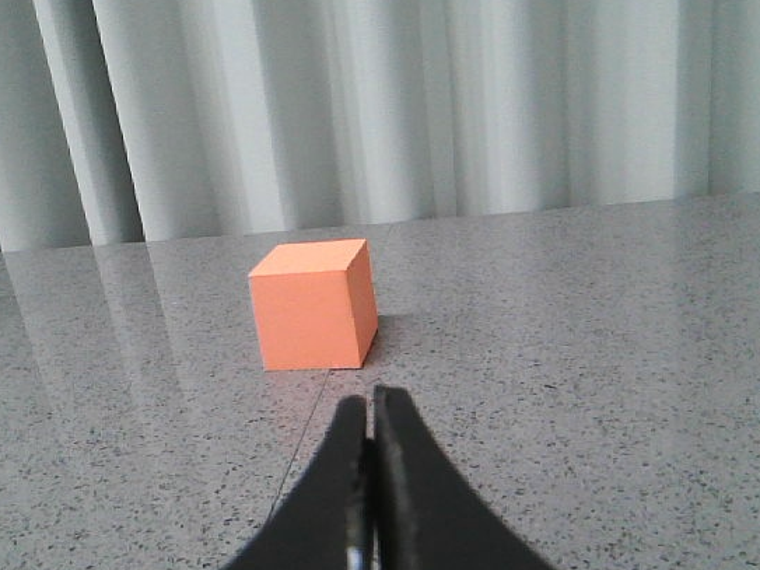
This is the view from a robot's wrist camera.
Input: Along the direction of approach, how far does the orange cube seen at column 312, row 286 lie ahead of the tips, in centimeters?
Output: 26.7 centimeters
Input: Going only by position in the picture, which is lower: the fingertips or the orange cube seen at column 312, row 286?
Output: The fingertips
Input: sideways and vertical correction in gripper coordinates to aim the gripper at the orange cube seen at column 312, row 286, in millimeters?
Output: Left: 34 millimeters, down: 85 millimeters
